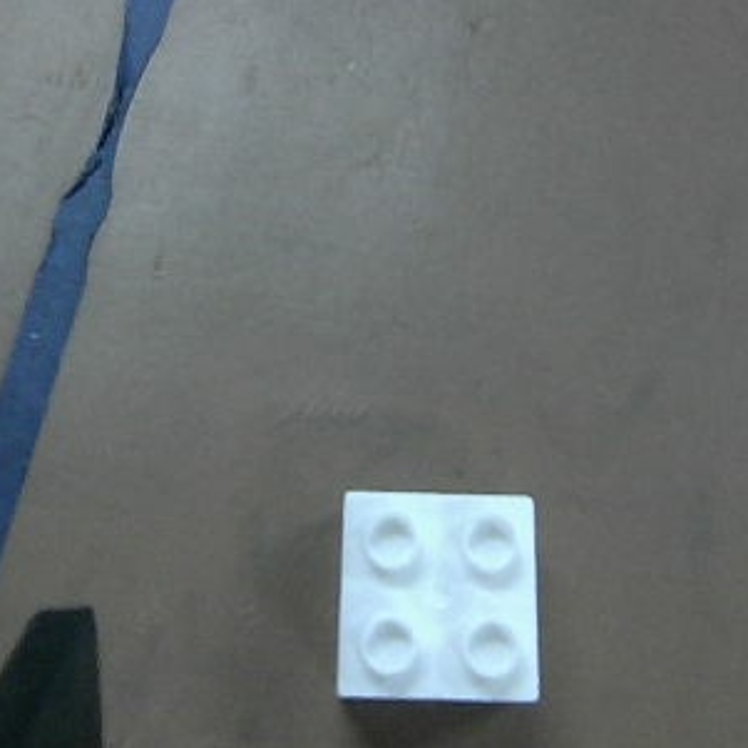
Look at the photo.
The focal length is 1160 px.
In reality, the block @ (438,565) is 1.2 inches wide.
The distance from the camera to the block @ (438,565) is 7.4 inches.
